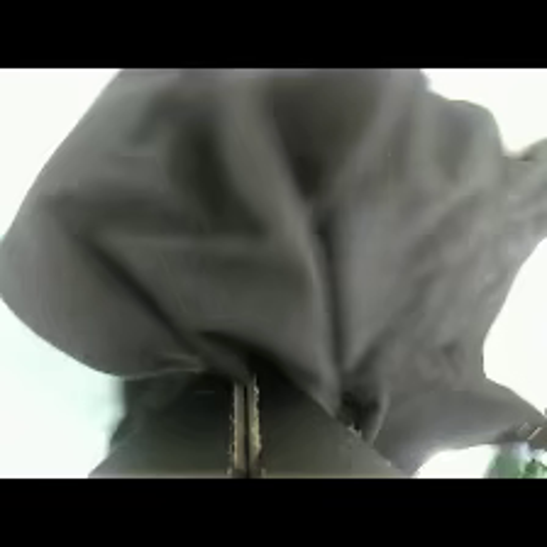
Query: Under 4 in from the camera, the surface at (28, 113)?
Result: nope
Query: Depth estimate for the surface at (30, 133), please. I need it in inches. Digits only.
Result: 7.1
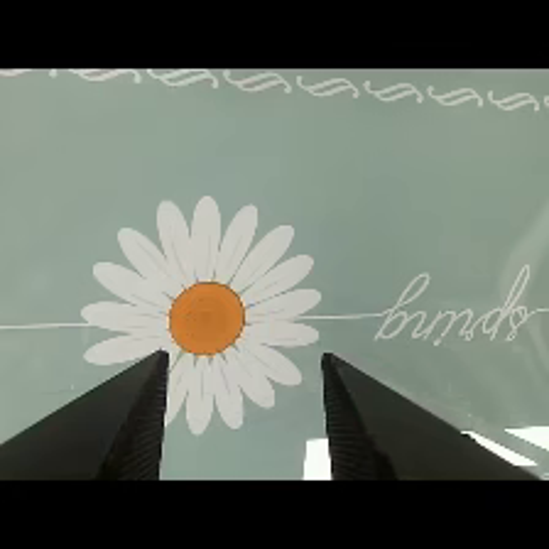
Query: Under 22 in from the camera, the surface at (533, 182)?
Result: yep
Query: Depth estimate for the surface at (297, 126), please. I need it in inches. Digits only.
Result: 11.3
